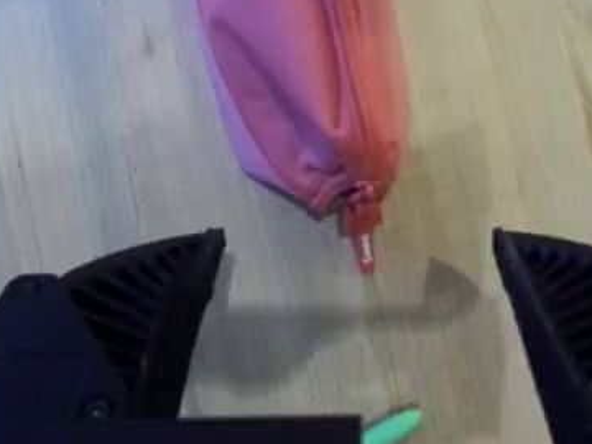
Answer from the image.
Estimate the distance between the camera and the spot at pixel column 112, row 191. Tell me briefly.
11.0 inches or so.

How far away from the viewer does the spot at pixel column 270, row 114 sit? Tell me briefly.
About 9.6 inches from the camera.

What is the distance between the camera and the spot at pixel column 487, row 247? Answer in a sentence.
It's 11.7 inches away.

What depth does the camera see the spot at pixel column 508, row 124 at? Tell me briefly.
Depth: 11.9 inches.

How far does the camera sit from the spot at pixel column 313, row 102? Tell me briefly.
Around 8.7 inches.

